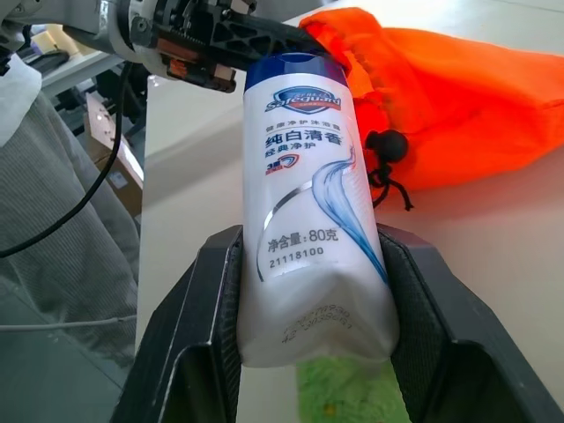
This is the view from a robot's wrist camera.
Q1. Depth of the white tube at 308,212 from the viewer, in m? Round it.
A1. ~0.08 m

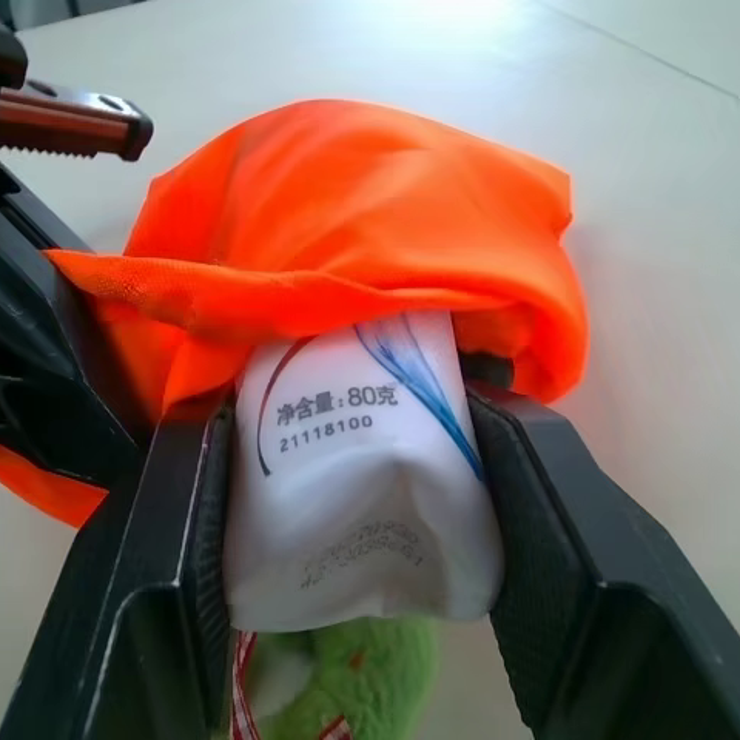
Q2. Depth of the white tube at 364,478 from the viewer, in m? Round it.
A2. ~0.07 m

